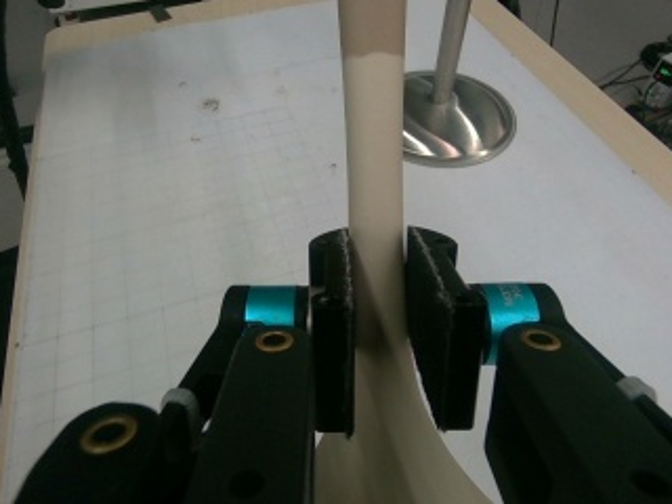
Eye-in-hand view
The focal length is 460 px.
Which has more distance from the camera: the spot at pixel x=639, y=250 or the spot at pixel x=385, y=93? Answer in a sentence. Of the spot at pixel x=385, y=93 and the spot at pixel x=639, y=250, the one sitting further away is the spot at pixel x=639, y=250.
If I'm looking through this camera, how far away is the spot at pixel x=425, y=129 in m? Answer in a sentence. From the viewpoint of this photo, the spot at pixel x=425, y=129 is 0.424 meters away.
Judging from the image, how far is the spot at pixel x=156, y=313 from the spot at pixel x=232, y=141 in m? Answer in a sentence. The spot at pixel x=156, y=313 and the spot at pixel x=232, y=141 are 0.186 meters apart.
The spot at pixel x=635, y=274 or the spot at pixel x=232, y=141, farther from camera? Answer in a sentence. Measured from the camera, the farther of the spot at pixel x=635, y=274 and the spot at pixel x=232, y=141 is the spot at pixel x=232, y=141.
